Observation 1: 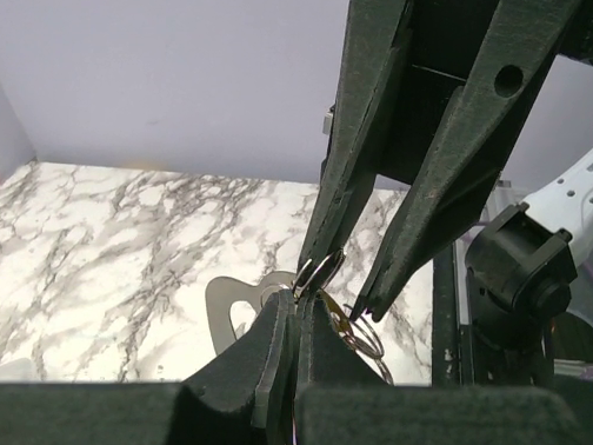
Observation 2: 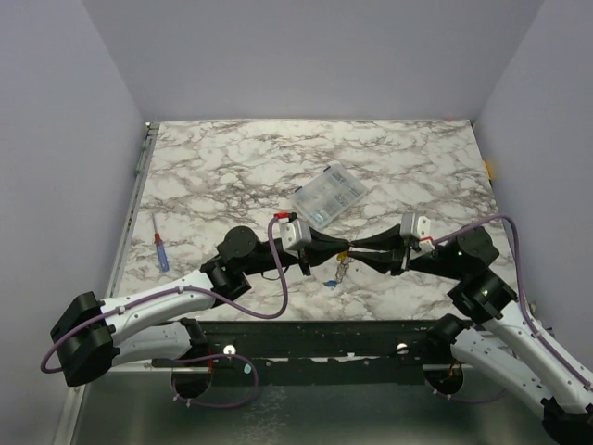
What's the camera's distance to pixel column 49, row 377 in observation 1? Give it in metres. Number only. 0.471
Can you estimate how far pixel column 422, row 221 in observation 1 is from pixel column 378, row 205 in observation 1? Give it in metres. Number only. 0.551
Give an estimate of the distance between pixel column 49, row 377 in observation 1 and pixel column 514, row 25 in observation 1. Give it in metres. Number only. 0.510
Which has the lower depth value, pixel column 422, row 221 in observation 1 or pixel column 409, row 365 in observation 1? pixel column 422, row 221 in observation 1
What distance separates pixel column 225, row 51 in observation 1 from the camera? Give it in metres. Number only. 0.683
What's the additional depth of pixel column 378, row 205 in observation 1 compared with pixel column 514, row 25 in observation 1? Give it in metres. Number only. 0.549
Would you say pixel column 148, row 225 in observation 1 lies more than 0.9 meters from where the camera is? nope
